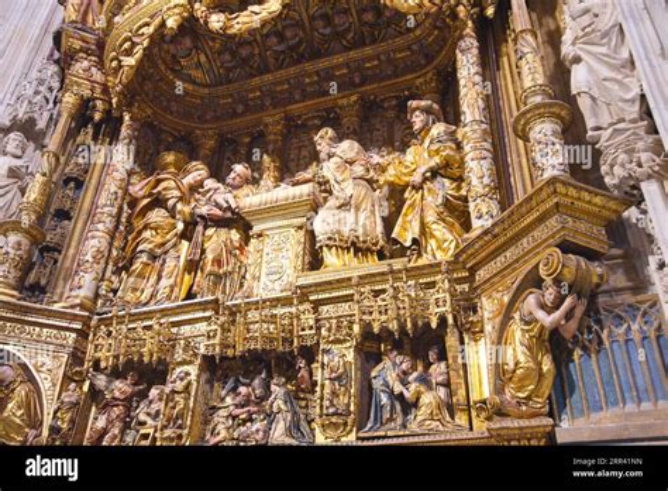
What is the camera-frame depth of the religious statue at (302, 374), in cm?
513.7
